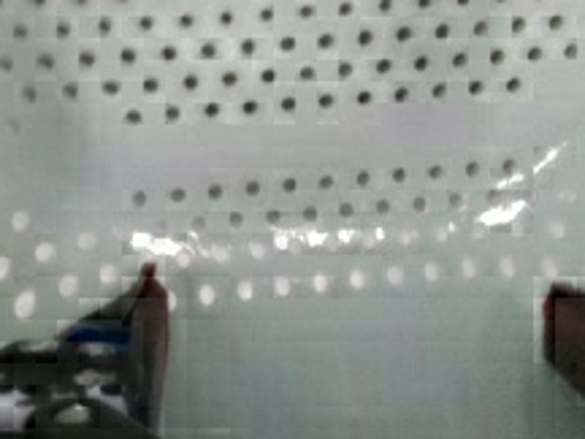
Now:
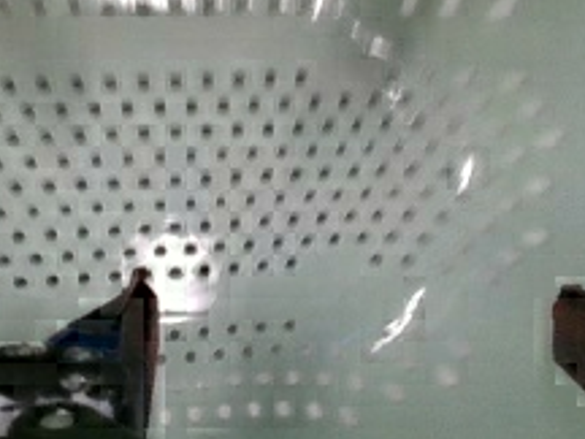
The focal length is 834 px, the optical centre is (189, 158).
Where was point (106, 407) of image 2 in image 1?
on the gripper
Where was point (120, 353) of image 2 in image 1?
on the gripper
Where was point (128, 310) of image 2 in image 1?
on the gripper
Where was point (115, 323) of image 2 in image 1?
on the gripper
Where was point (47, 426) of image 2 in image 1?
on the gripper
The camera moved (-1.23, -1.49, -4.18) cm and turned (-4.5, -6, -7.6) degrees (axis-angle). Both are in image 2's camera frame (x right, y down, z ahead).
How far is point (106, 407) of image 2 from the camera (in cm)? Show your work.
Same point in image 1: it moves with the camera, so can't triangulate
Depth ≈ 10.9 cm
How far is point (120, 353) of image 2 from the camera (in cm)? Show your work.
Same point in image 1: it moves with the camera, so can't triangulate
Depth ≈ 12.2 cm
